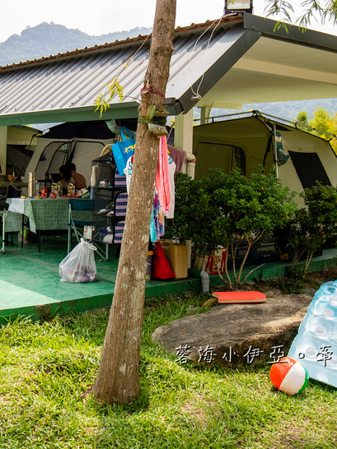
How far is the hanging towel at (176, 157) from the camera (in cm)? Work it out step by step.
Opposite edges: (168, 144), (178, 172)
Physical span ≈ 34.7 cm
Span in the image = sqrt((178 - 168)^2 + (172 - 144)^2) = 30 px
Focal length ≈ 530 px
Distance = focal length * physical span / span in the image = 530 * 34.7 / 30 = 613.0 cm
